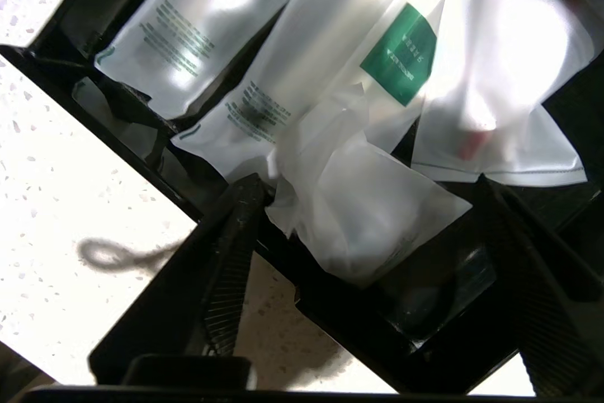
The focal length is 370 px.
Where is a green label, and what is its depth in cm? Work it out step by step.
Pixel: (401, 53)
Opposite edges: (382, 87), (429, 24)
Size in pixels = √((429 − 382)² + (87 − 24)²) = 79 px
Actual size ≈ 2.9 cm
Depth = focal length × actual size / size in pixels = 370 × 2.9 / 79 = 13.6 cm
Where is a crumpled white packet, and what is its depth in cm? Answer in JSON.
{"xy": [368, 223], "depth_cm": 13.3}
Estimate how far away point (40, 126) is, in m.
0.167
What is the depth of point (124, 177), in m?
0.174
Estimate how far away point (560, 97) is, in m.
0.155
